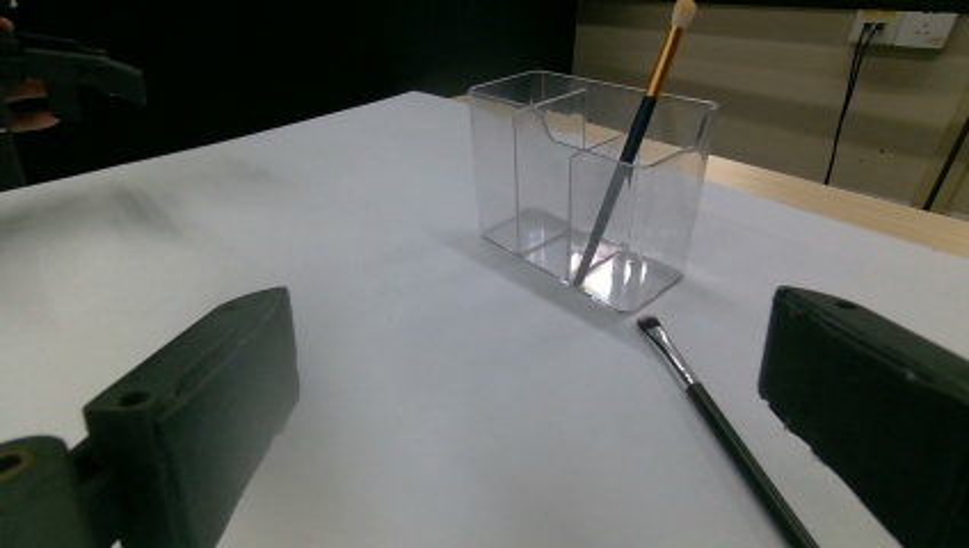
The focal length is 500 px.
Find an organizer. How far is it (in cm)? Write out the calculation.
Pixel: (535, 183)
Edges: (477, 170), (695, 212)
Size in the image = sqrt((695 - 477)^2 + (212 - 170)^2) = 222 px
Real size ≈ 12.9 cm
Distance from the camera = focal length * real size / size in the image = 500 * 12.9 / 222 = 29.1 cm
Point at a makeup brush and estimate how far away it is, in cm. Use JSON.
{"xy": [647, 108], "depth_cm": 25.7}
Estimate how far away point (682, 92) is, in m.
1.483
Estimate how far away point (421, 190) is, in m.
0.415
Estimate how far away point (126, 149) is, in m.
0.734
